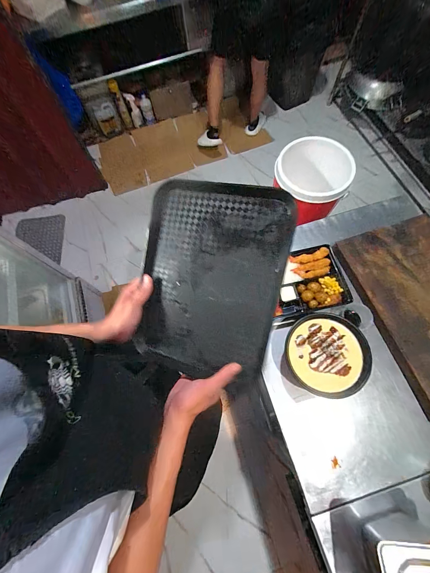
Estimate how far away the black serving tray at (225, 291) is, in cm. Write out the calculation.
Endpoints: (226, 183), (198, 379)
Actual size ≈ 35.6 cm
Size in pixels = sqrt((226 - 198)^2 + (379 - 183)^2) = 198 px
Focal length ≈ 250 px
Depth = focal length * actual size / size in pixels = 250 * 35.6 / 198 = 44.9 cm
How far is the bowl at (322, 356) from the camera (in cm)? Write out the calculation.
Endpoints: (284, 356), (371, 356)
Actual size ≈ 22.1 cm
Size in pixels = 371 - 284 = 87 px
Depth = focal length * actual size / size in pixels = 250 * 22.1 / 87 = 63.5 cm
